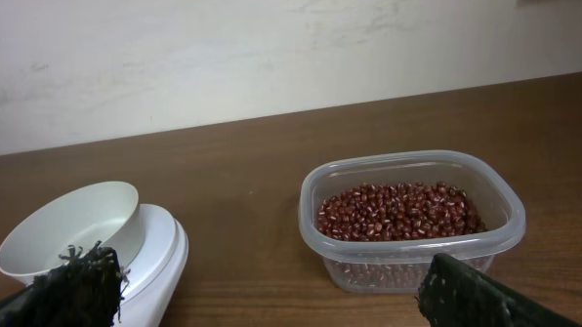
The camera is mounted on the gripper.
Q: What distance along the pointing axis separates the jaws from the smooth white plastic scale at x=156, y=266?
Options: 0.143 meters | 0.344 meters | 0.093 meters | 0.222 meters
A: 0.143 meters
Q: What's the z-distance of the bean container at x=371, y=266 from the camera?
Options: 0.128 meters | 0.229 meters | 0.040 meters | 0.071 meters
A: 0.229 meters
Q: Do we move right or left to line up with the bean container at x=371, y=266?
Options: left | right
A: right
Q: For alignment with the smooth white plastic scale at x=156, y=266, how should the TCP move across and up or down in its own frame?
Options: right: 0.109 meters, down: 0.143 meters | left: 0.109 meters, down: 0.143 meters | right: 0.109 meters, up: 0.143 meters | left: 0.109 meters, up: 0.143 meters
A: left: 0.109 meters, down: 0.143 meters
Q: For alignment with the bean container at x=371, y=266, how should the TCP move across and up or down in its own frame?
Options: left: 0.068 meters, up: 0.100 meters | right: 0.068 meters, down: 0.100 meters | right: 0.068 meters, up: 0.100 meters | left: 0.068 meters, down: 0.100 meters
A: right: 0.068 meters, down: 0.100 meters
